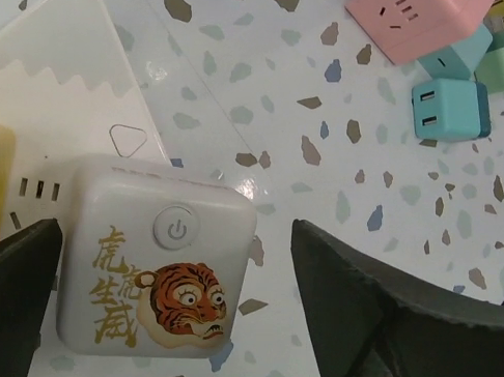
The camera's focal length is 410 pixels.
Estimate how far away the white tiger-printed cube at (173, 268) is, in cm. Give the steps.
Real span: about 5.6 cm
Edge pixels: (63, 248), (242, 282)
Apparent span = sqrt((242 - 63)^2 + (282 - 248)^2) = 182 px
Distance from the camera = focal length * real span / apparent span = 410 * 5.6 / 182 = 12.6 cm
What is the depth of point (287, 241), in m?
0.24
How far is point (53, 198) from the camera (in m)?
0.17
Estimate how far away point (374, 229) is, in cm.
26.8
